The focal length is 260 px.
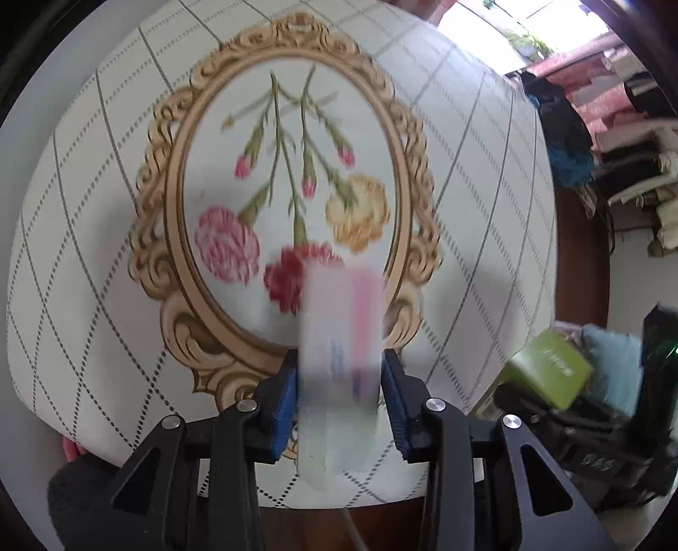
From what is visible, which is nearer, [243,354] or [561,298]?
[243,354]

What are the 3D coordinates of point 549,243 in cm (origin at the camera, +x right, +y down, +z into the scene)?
(23.7, -5.2, 22.5)

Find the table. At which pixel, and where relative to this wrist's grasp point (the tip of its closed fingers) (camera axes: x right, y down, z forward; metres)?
(466, 178), offset (0.101, -0.124, 0.050)

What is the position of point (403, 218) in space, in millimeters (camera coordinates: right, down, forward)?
(40, -45, 161)

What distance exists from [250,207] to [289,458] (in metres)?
0.15

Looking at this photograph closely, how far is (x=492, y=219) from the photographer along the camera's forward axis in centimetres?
18.9

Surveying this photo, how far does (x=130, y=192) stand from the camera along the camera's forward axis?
0.355 feet

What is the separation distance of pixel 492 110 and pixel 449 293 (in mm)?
222

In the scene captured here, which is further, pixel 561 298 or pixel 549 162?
pixel 561 298

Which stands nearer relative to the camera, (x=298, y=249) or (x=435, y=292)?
(x=298, y=249)

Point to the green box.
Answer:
[549,369]

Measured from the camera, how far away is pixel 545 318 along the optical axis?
0.22 m

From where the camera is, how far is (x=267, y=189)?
5.32 inches

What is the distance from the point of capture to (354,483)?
0.15 meters

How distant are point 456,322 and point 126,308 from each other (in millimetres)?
216

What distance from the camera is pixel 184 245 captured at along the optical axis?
0.12 m

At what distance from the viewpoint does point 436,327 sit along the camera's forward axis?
17.0 cm

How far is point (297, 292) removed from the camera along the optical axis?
141mm

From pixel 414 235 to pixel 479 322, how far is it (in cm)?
8.8
